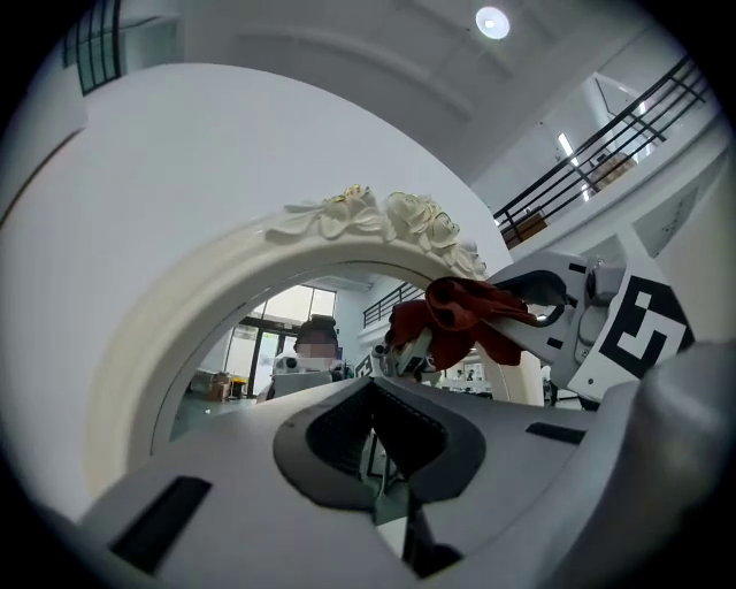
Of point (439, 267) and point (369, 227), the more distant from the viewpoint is point (439, 267).
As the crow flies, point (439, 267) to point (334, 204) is 136 millimeters.
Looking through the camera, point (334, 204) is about 139 millimeters away.
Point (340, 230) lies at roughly 141 millimeters from the camera.
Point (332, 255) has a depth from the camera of 147 millimeters.
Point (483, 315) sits 129 millimeters from the camera.
